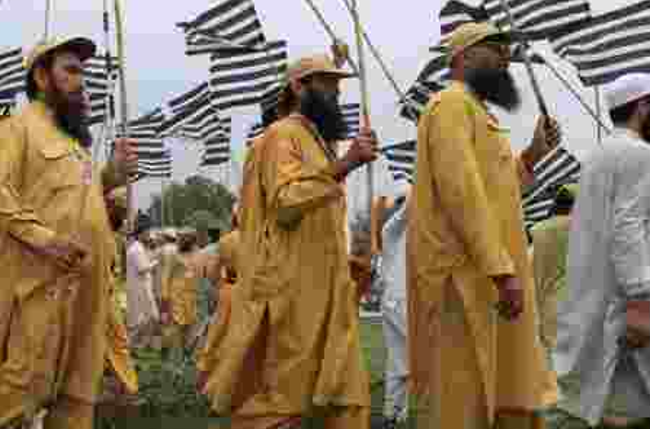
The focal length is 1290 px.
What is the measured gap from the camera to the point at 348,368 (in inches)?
215

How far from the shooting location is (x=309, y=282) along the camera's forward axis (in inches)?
219

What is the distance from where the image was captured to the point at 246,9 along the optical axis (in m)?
13.9

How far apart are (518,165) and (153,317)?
1360 cm

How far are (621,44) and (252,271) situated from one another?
18.7 ft

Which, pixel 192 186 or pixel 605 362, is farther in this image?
pixel 192 186

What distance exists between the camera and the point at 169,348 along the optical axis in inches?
770

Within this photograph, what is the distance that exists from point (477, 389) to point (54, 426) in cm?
173

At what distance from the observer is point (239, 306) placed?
580 cm

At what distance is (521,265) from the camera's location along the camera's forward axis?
5.54 m

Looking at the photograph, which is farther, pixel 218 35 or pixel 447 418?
pixel 218 35

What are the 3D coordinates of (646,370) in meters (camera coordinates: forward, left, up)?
(5.79, -1.36, -0.66)

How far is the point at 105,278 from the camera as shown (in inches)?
210

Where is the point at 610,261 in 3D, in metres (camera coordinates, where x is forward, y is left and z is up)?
(5.84, -1.23, -0.20)

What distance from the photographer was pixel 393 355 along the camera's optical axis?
9492mm

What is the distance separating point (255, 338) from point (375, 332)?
723 inches

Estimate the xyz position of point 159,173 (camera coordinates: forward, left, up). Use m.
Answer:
(19.86, 2.57, 0.63)

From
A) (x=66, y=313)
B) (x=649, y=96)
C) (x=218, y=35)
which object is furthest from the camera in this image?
(x=218, y=35)

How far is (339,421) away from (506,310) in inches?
33.1

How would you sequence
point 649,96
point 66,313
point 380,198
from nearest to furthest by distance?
point 66,313, point 649,96, point 380,198

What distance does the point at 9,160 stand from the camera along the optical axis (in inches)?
204

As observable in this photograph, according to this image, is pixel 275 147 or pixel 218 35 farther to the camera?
pixel 218 35

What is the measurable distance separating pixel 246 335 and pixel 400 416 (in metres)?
3.77
